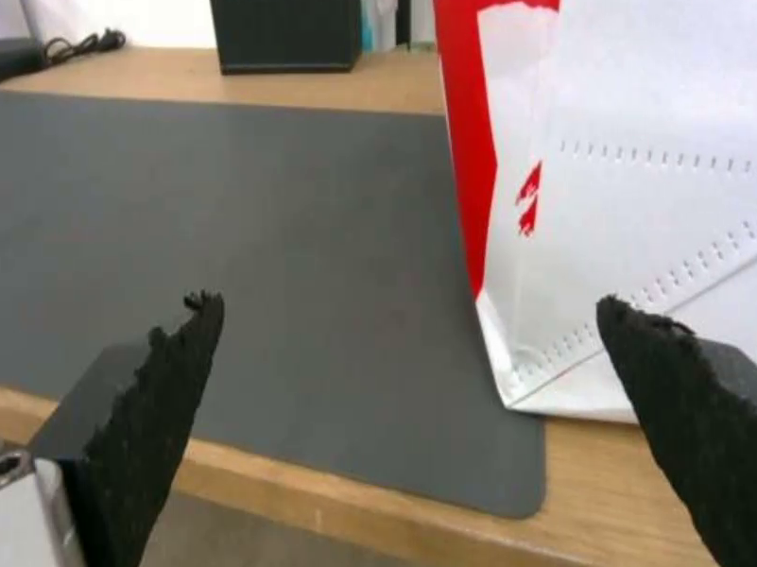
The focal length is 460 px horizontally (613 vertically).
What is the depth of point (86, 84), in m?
0.703
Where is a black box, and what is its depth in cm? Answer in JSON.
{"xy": [288, 20], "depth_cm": 65.9}
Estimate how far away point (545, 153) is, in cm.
18.0
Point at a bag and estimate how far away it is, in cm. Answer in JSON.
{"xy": [638, 114], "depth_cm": 16.3}
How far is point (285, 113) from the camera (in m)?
0.553
